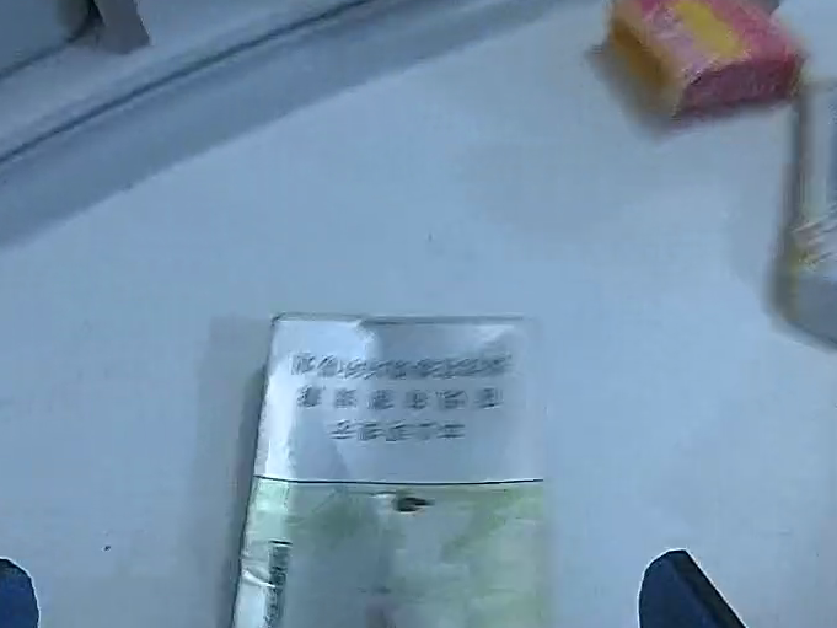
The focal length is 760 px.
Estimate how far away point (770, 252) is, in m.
0.158
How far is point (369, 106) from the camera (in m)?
0.204
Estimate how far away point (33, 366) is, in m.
0.173
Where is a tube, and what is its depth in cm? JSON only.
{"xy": [836, 204], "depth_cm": 15.5}
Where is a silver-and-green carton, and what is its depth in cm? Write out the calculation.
Pixel: (384, 586)
Edges: (232, 570), (551, 595)
Size in pixels = √((551 - 232)² + (595 - 570)²) = 320 px
Actual size ≈ 5.5 cm
Distance from the camera = focal length · actual size / size in pixels = 760 · 5.5 / 320 = 13.1 cm
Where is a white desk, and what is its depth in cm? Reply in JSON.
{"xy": [33, 341], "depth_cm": 17.7}
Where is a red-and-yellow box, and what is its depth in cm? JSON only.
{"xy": [709, 44], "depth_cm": 17.6}
